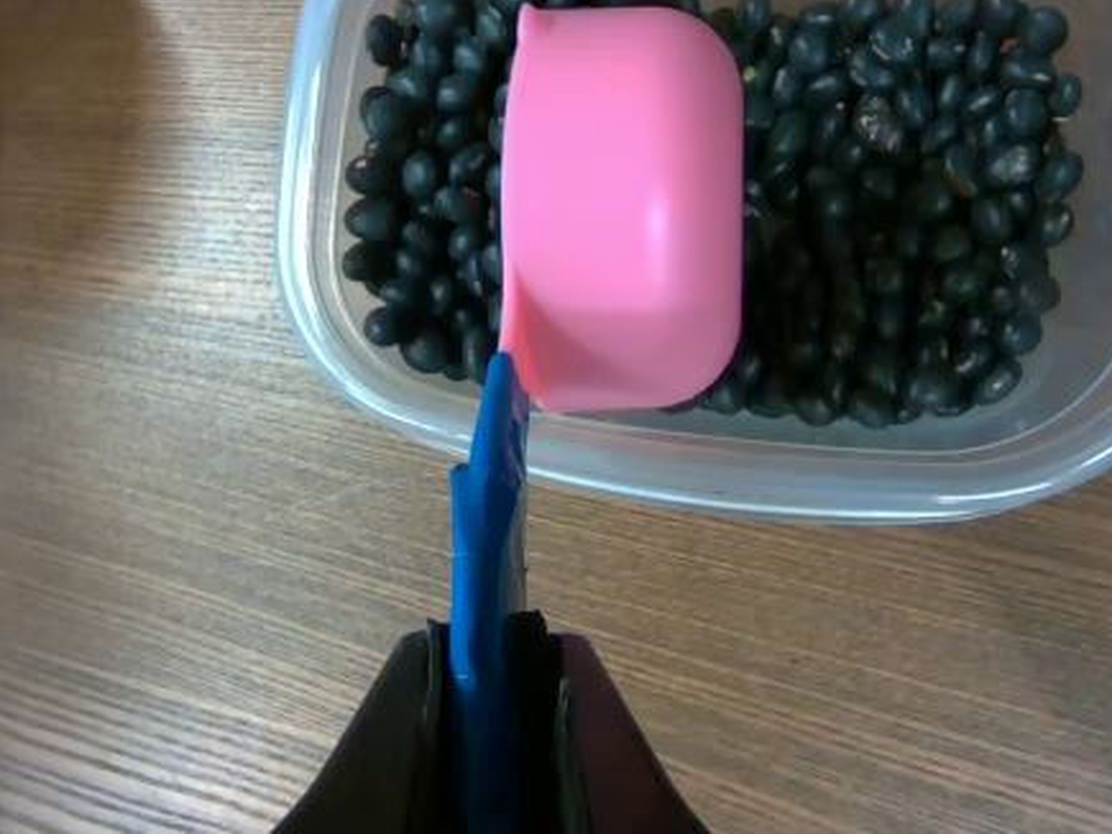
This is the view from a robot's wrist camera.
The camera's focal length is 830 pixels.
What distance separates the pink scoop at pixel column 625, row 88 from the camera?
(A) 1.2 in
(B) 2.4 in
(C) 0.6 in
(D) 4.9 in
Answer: (D)
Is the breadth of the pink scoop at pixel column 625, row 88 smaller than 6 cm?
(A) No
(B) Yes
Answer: (B)
